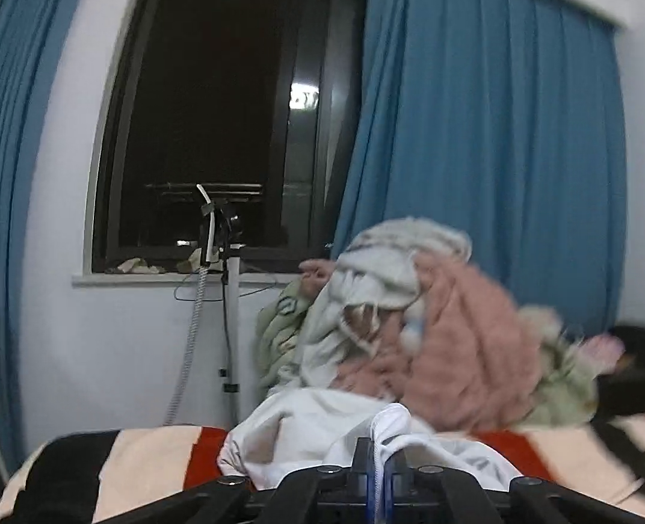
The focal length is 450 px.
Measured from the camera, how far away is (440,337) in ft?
3.609

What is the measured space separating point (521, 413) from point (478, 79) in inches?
53.87

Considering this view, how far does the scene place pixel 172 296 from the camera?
158.9 cm

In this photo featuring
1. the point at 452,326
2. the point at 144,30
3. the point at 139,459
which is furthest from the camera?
the point at 144,30

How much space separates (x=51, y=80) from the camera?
1.493 meters

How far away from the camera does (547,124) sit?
178.9 cm

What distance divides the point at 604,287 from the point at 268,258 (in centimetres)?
155.9

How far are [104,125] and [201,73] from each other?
1.466 feet

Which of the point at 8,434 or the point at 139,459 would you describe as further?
the point at 8,434

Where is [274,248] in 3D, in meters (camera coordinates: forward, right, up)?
(1.791, -0.191, 0.058)

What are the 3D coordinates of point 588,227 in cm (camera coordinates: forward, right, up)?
(181.8, 121.3, 20.6)

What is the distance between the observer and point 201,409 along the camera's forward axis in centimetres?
146.9

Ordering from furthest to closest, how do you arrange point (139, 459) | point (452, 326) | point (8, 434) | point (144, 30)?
point (144, 30) → point (8, 434) → point (452, 326) → point (139, 459)

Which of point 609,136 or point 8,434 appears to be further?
point 609,136

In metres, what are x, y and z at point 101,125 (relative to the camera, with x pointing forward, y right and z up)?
(1.599, -0.893, 0.579)

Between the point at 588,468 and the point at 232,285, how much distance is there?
3.480ft

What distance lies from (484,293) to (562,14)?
170.9 cm

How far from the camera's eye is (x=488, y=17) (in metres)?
1.761

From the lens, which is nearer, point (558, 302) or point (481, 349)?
point (481, 349)

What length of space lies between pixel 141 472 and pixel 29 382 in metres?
1.421

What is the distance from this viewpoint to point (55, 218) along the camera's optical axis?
1531 mm

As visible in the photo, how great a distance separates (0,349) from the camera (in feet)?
4.446

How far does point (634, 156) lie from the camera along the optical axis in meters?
1.792
